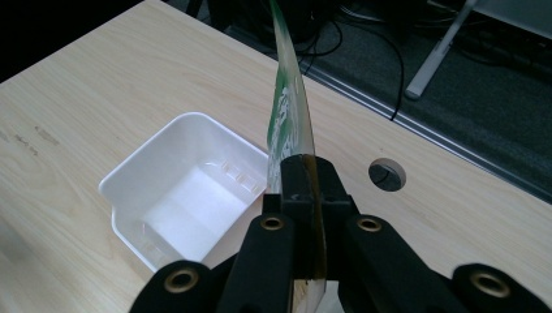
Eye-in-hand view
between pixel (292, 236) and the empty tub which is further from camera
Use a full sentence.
Between pixel (292, 236) and the empty tub, the greater distance from the camera belongs to the empty tub.
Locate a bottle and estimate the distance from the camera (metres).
No bottle in view, so I can't say.
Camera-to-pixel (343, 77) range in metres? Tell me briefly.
Along the camera's viewing axis, pixel (343, 77) is 1.41 m out.
